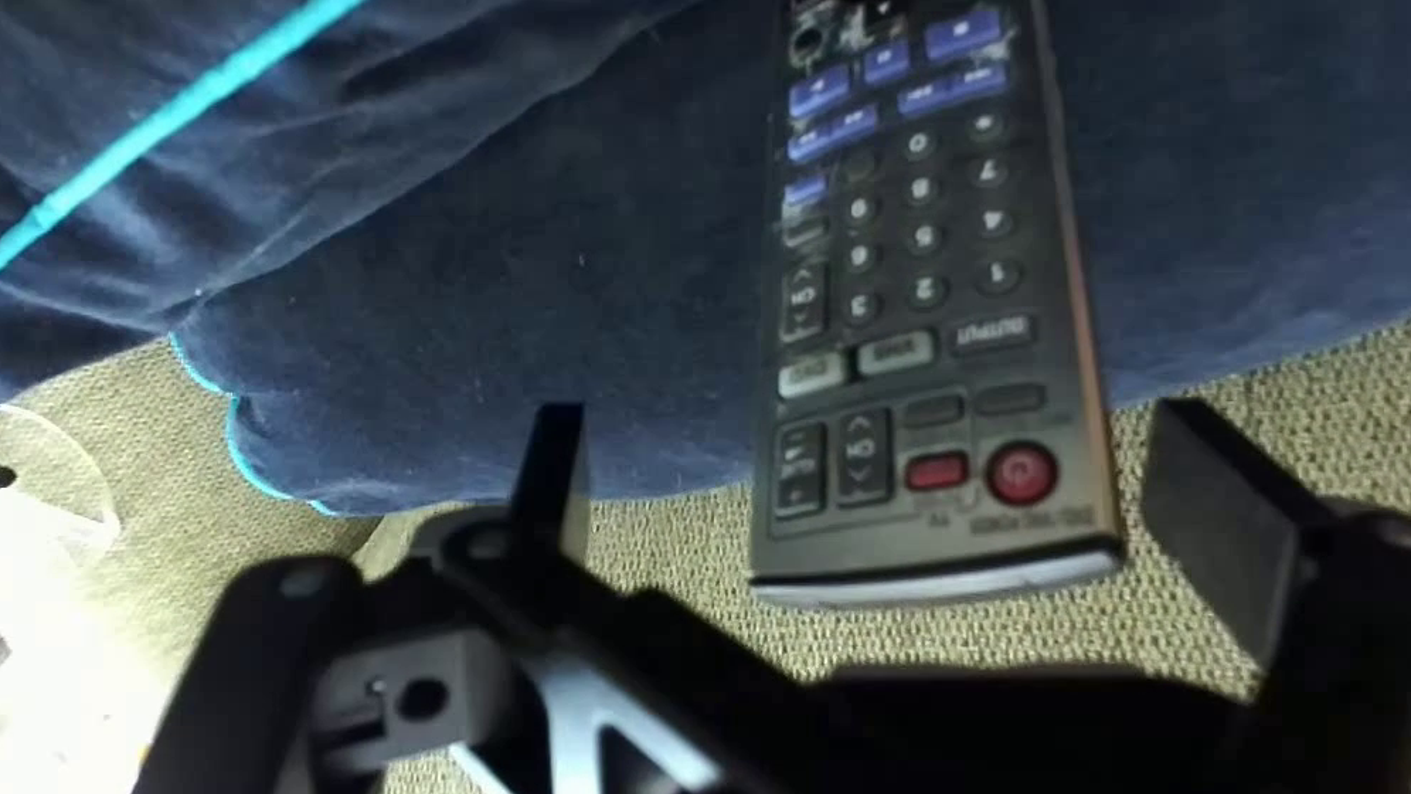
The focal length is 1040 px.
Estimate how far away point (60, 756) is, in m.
0.62
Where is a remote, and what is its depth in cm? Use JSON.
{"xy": [931, 477], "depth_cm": 13.8}
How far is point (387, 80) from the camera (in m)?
0.17
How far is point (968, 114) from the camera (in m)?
0.17
